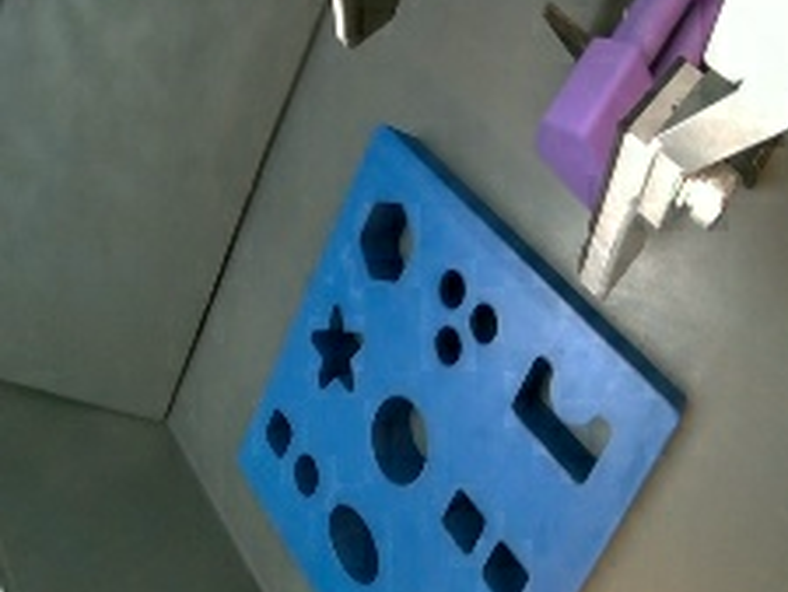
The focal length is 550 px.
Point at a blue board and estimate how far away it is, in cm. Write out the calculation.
Position in the image: (446, 443)
Edges: (285, 345), (608, 535)
Size in pixels = sqrt((608 - 285)**2 + (535 - 345)**2) = 375 px
Real size ~ 23.9 cm
Depth = focal length * real size / size in pixels = 550 * 23.9 / 375 = 35.1 cm
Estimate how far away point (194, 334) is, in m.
0.52
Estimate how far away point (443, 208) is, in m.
0.35
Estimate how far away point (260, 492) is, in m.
0.41
